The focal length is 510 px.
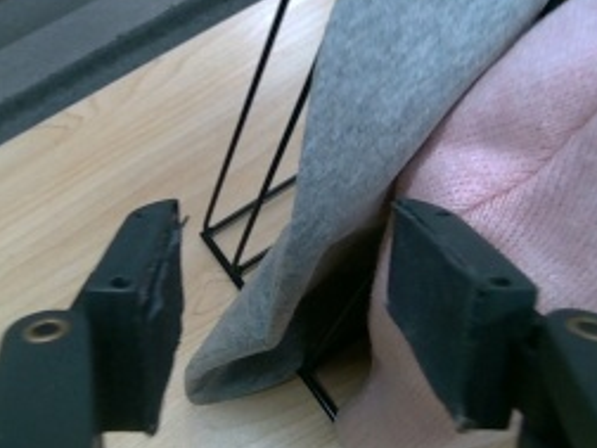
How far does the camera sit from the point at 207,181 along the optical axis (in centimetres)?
30.4

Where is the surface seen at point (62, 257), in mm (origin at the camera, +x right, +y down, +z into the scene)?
(-135, 19, 278)

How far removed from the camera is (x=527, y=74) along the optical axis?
0.113m

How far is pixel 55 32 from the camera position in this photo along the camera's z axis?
1.301 metres

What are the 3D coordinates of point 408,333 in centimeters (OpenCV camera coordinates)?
(1.9, 1.9, 9.5)

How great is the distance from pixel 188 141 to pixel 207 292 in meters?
0.107

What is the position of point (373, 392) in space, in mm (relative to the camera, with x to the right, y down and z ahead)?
(24, 57, 179)

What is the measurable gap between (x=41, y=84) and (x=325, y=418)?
4.081 ft

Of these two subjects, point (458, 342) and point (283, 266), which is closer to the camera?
point (458, 342)

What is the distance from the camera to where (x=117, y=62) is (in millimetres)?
1228

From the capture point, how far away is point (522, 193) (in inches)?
4.49

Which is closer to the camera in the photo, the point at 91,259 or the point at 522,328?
the point at 522,328

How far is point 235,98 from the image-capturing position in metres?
0.339

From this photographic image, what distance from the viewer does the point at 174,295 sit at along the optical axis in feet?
0.295

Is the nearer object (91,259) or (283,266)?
(283,266)

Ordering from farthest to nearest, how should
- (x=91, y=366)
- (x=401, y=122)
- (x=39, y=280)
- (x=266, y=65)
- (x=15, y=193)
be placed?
(x=266, y=65) > (x=15, y=193) > (x=39, y=280) > (x=401, y=122) > (x=91, y=366)

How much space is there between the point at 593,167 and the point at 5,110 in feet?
4.365

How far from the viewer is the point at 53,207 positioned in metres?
0.297

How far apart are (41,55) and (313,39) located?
1.162m

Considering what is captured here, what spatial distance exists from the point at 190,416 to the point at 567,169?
0.190m

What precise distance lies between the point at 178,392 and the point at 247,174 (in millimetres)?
130

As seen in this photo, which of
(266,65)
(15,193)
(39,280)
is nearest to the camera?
(39,280)

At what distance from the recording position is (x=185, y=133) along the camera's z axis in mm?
324
